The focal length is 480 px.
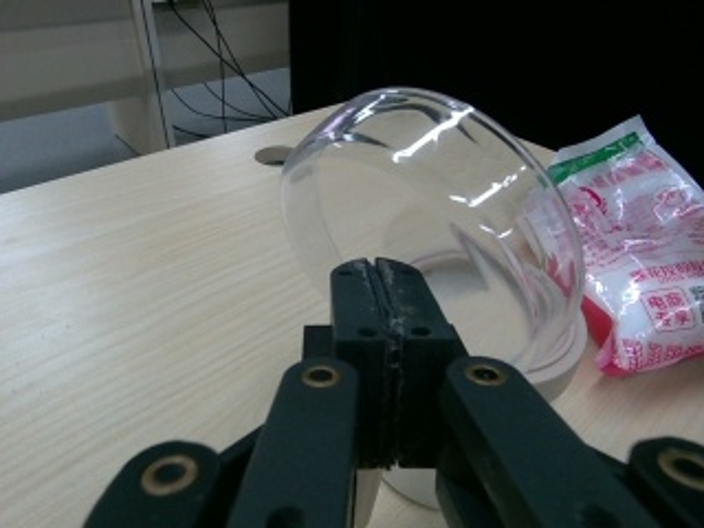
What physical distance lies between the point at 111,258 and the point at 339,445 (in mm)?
334

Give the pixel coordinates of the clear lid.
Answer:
(430, 207)

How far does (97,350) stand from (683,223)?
14.94 inches

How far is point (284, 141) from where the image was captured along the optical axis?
0.527 metres

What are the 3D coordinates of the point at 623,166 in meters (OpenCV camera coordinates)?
(0.214, -0.078, 0.384)

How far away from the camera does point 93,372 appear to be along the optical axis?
0.260 meters

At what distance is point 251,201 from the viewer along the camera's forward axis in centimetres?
41.9

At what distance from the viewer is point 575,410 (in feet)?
0.856

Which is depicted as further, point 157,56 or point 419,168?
point 157,56

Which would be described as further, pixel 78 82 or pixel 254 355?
pixel 78 82

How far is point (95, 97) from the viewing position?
1.499 m

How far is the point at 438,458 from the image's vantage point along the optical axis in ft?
0.277

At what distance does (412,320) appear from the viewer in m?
0.093

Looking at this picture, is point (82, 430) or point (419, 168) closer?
point (419, 168)

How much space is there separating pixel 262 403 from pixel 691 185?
0.334 m

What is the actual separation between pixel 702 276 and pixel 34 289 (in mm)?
417

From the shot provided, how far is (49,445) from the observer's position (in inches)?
8.83

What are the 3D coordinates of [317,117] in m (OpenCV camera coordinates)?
(-0.043, -0.180, 0.587)
